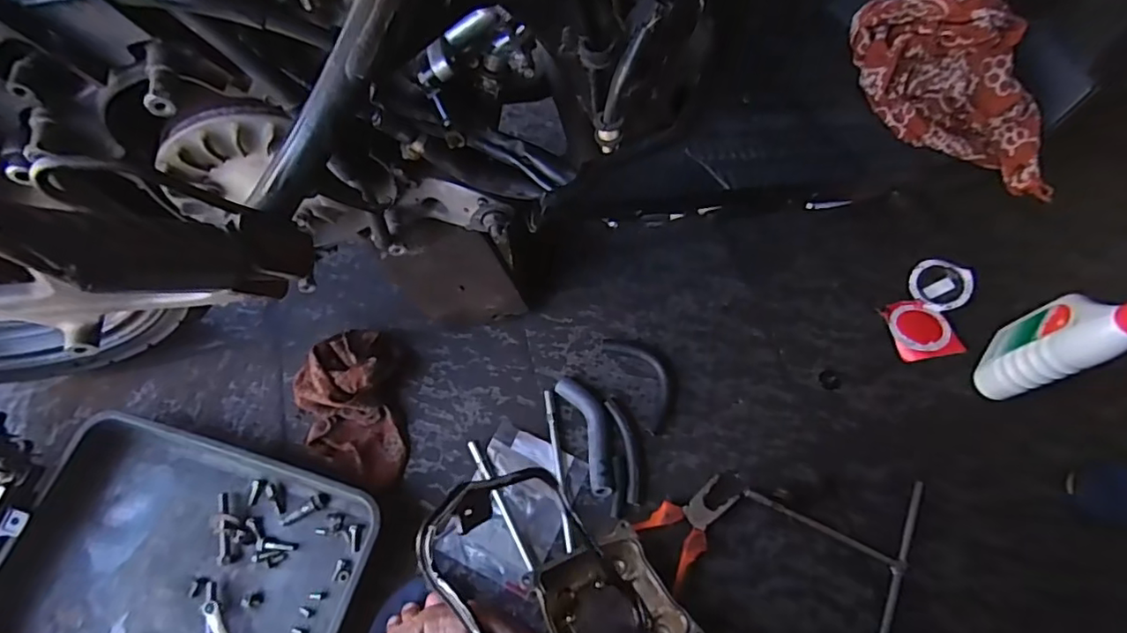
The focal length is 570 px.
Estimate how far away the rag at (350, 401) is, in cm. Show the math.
Endpoints: (365, 329), (365, 489)
Real size ≈ 18.2 cm
Apparent size = 489 - 329 = 160 px
Distance = focal length * real size / apparent size = 570 * 18.2 / 160 = 64.8 cm
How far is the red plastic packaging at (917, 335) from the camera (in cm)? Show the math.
Endpoints: (879, 311), (966, 350)
Real size ≈ 11.7 cm
Apparent size = sqrt((966 - 879)^2 + (350 - 311)^2) = 95 px
Distance = focal length * real size / apparent size = 570 * 11.7 / 95 = 70.2 cm
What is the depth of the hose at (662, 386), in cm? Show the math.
Endpoints: (605, 338), (661, 433)
Real size ≈ 13.1 cm
Apparent size = sqrt((661 - 605)^2 + (433 - 338)^2) = 110 px
Distance = focal length * real size / apparent size = 570 * 13.1 / 110 = 67.9 cm
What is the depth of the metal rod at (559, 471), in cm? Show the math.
Endpoints: (549, 389), (571, 552)
Real size ≈ 18.4 cm
Apparent size = sqrt((571 - 549)^2 + (552 - 389)^2) = 164 px
Distance = focal length * real size / apparent size = 570 * 18.4 / 164 = 64.0 cm
